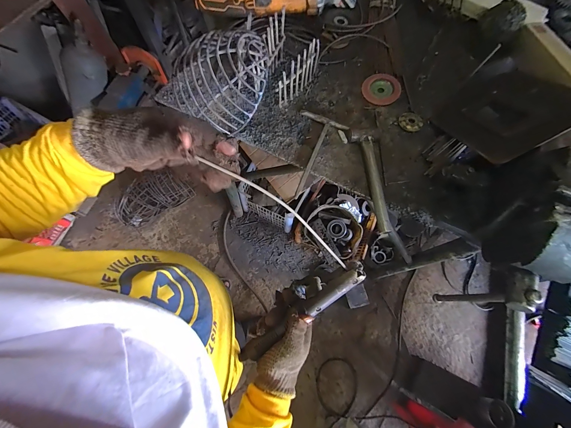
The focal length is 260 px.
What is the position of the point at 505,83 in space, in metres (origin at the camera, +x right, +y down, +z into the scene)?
(0.460, -0.272, 0.538)

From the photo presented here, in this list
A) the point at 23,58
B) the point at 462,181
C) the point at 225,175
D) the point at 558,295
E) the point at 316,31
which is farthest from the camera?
the point at 23,58

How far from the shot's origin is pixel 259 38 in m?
0.517

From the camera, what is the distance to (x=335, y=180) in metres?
0.559

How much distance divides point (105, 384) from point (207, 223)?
1269 millimetres

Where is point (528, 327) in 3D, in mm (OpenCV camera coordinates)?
(1172, 549, 1242)

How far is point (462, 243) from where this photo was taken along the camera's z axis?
0.667 m

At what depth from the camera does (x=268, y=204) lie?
4.253 ft

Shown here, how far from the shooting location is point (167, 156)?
0.872 feet

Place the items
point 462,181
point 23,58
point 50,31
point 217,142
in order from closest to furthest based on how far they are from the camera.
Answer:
point 217,142 → point 462,181 → point 50,31 → point 23,58

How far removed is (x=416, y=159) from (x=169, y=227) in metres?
1.230

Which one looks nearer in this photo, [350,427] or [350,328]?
[350,427]

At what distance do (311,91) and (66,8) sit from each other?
1.083 m

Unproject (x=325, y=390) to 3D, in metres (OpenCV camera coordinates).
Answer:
(0.184, 0.808, 1.178)

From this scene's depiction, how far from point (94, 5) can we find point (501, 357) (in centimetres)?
247.5

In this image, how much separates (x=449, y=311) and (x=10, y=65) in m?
2.512

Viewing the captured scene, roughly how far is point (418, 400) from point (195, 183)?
5.009 ft

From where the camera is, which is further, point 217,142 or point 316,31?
point 316,31

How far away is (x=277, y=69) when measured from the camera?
0.652 meters

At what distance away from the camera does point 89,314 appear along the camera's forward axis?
0.650 feet

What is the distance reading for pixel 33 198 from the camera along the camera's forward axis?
0.982 ft

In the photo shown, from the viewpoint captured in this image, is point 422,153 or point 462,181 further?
point 422,153

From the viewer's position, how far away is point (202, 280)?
1.304 ft
